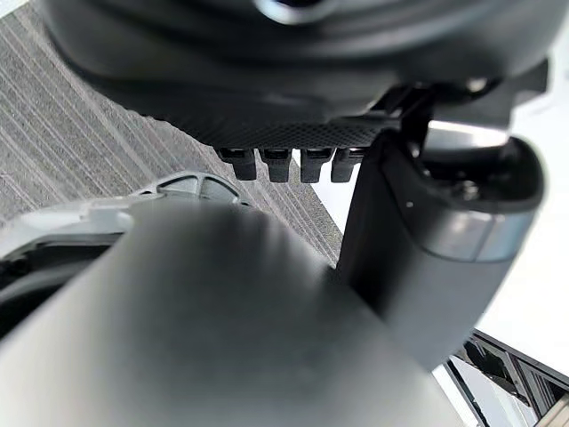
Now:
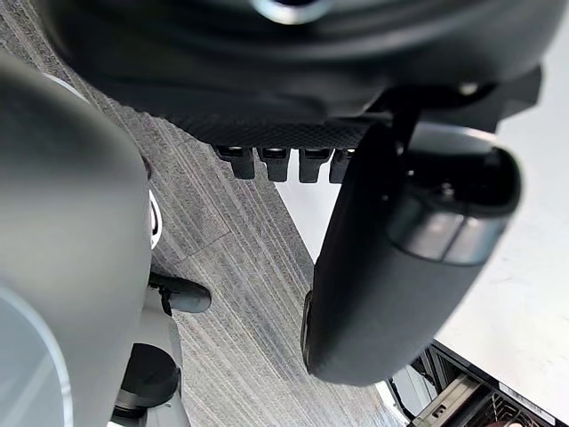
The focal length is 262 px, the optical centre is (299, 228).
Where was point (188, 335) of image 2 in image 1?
hidden
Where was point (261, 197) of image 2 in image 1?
[309, 213]
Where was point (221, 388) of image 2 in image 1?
hidden
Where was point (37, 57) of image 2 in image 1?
[102, 114]
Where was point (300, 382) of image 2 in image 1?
hidden
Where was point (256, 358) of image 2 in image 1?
hidden
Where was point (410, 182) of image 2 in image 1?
on the gripper
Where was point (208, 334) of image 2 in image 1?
hidden
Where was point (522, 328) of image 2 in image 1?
out of view
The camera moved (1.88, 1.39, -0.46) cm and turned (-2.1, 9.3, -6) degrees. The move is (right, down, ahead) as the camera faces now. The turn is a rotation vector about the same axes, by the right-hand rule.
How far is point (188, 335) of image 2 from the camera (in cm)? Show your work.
In image 1: hidden, so can't triangulate
Estimated depth: about 63.6 cm
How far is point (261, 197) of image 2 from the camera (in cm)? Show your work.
In image 1: (309, 213)
Lens distortion: small
With the camera's turn undone = (309, 213) rotated by (2.1, -9.3, 6) degrees = (268, 202)
Shift in x = 268 - 261 = 7 px, too small to triangulate
Estimated depth: about 62.6 cm
